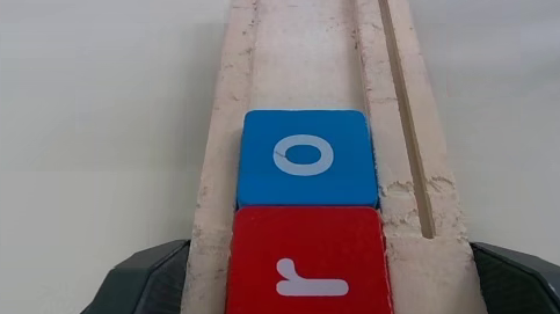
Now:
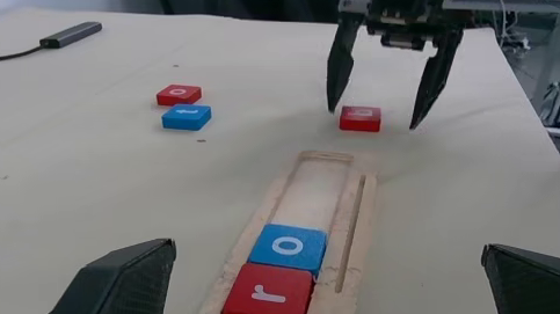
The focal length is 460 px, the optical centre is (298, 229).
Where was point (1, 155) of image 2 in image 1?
out of view
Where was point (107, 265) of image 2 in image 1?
on the gripper
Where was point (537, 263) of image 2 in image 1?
on the gripper
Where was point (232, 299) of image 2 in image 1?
moved
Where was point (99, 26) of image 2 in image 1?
out of view
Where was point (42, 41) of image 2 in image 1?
out of view
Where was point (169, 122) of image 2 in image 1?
out of view
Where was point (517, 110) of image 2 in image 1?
out of view
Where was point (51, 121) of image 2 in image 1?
out of view
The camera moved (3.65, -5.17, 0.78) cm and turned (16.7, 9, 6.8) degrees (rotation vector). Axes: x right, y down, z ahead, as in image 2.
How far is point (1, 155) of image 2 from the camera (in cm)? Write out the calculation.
Same point in image 1: out of view, so can't triangulate
Depth by eye ~ 34.9 cm
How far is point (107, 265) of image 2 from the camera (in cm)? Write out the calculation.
Same point in image 1: it moves with the camera, so can't triangulate
Depth by eye ~ 7.5 cm
